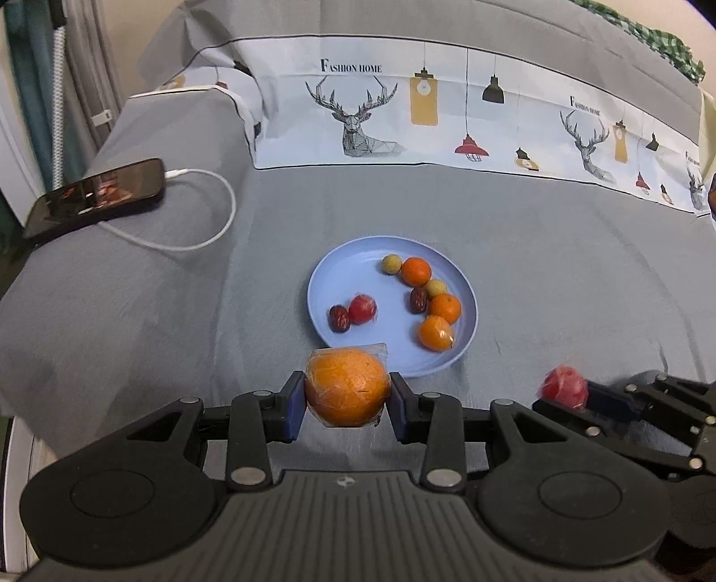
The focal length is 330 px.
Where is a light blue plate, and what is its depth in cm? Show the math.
Pixel: (354, 264)
Opposite edges: (314, 270), (475, 335)
Span in the image = √((475 - 314)² + (335 - 270)²) = 174 px
Actual span ≈ 20.2 cm
Distance from the camera = focal length × actual span / span in the image = 330 × 20.2 / 174 = 38.3 cm
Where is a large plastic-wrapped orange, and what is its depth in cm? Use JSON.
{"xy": [347, 387], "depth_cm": 12.4}
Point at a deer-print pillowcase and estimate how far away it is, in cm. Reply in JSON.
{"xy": [448, 112], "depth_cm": 62.0}
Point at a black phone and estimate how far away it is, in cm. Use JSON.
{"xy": [96, 195], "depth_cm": 24.4}
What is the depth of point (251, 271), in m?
0.422
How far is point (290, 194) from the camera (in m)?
0.524
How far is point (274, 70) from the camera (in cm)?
53.1
